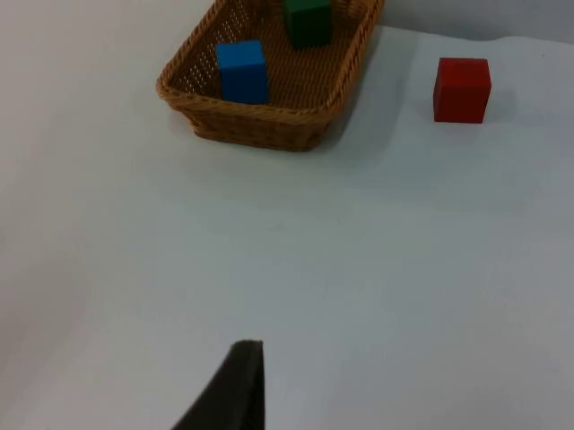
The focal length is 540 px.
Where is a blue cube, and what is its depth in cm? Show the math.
Pixel: (239, 58)
Endpoints: (220, 75), (265, 71)
Size in the image = √((265 - 220)² + (75 - 71)²) = 45 px
Physical size ≈ 4.9 cm
Depth = focal length × physical size / size in the image = 540 × 4.9 / 45 = 58.8 cm
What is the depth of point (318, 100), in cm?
61.4
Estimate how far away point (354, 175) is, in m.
0.55
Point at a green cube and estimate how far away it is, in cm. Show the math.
Pixel: (308, 17)
Endpoints: (285, 24), (331, 24)
Size in the image = 331 - 285 = 46 px
Physical size ≈ 5.5 cm
Depth = focal length × physical size / size in the image = 540 × 5.5 / 46 = 64.6 cm
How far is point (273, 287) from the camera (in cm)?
46.8
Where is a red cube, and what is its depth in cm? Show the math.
Pixel: (463, 85)
Endpoints: (461, 121), (464, 59)
Size in the image = √((464 - 461)² + (121 - 59)²) = 62 px
Physical size ≈ 6.5 cm
Depth = focal length × physical size / size in the image = 540 × 6.5 / 62 = 56.6 cm
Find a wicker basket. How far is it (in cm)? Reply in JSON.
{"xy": [311, 81], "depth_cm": 64.1}
